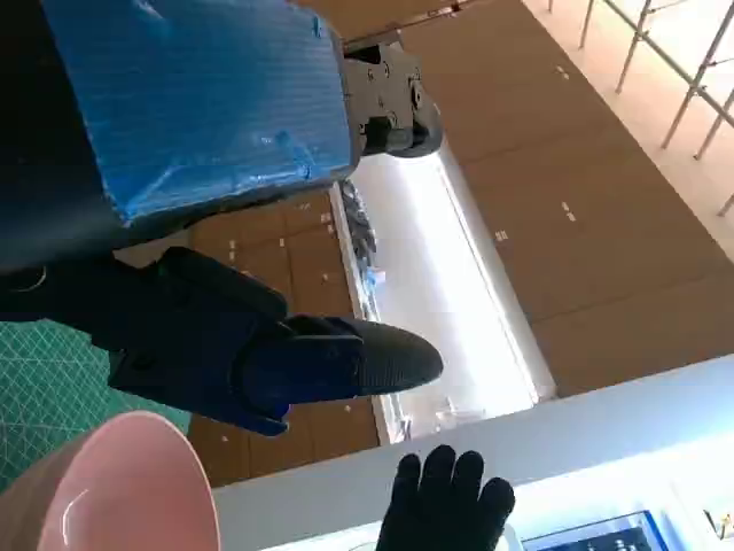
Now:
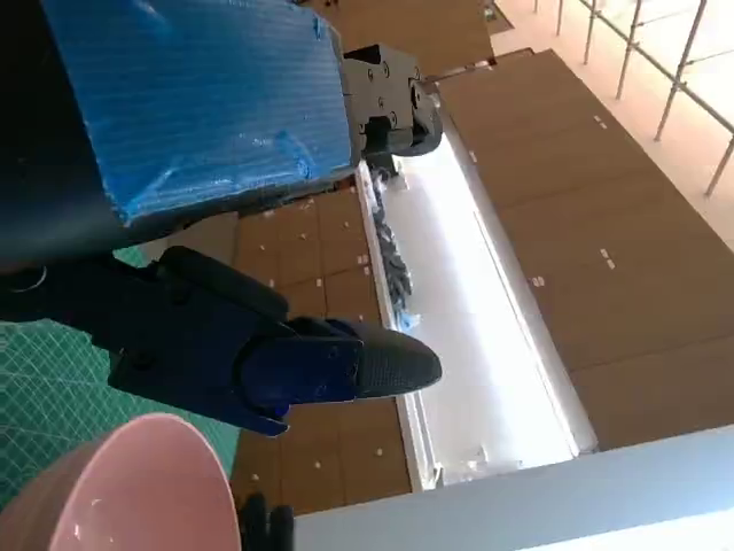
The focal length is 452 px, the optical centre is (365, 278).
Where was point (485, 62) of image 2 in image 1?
[449, 9]
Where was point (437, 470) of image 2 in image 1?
[405, 422]
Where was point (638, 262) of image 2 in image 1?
[598, 215]
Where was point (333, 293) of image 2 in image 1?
[296, 253]
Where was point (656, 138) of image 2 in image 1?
[618, 89]
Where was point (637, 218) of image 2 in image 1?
[597, 171]
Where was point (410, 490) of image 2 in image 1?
[378, 444]
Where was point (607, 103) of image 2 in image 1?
[570, 53]
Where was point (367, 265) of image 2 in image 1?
[330, 223]
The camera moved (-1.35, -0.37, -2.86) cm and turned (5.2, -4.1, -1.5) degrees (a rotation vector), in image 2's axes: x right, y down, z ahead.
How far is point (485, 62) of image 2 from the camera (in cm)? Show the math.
Same point in image 1: (449, 9)
Lens distortion: small
With the camera's turn undone = (449, 9) rotated by (-5.2, 4.1, 1.5) degrees = (484, 61)
Disparity in x = 484 - 485 = -1 px, too small to triangulate
Depth ≈ 374.5 cm
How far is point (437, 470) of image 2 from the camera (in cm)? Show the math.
Same point in image 1: (405, 422)
Lens distortion: small
With the camera's turn undone = (405, 422) rotated by (-5.2, 4.1, 1.5) degrees = (435, 472)
Disparity in x = 435 - 437 = -2 px, too small to triangulate
Depth ≈ 197.7 cm
